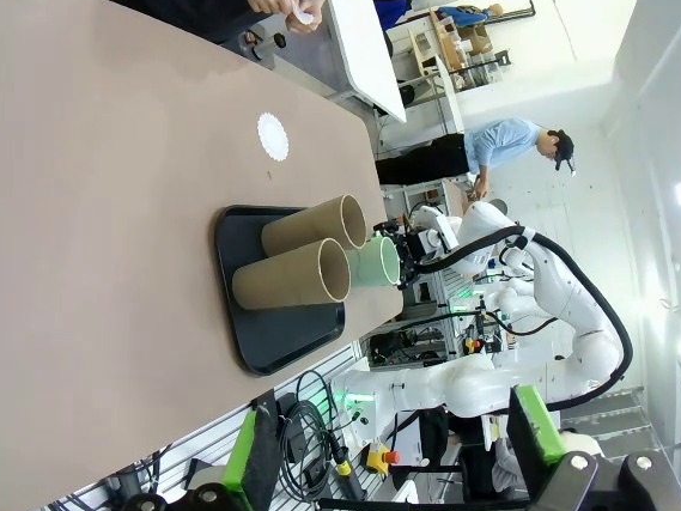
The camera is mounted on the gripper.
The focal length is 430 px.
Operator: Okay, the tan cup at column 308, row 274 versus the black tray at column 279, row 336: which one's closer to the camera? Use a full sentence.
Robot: Between the tan cup at column 308, row 274 and the black tray at column 279, row 336, the one more in the foreground is the tan cup.
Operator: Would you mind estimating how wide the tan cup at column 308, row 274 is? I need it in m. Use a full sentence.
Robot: Side to side, the width of the tan cup at column 308, row 274 is about 0.073 metres.
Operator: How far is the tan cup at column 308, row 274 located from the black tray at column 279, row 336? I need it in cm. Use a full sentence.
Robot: Measured in 3D, the distance from the tan cup at column 308, row 274 to the black tray at column 279, row 336 is 19.3 centimetres.
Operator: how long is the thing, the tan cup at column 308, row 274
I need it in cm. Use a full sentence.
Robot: End to end, the tan cup at column 308, row 274 spans about 17.1 centimetres.
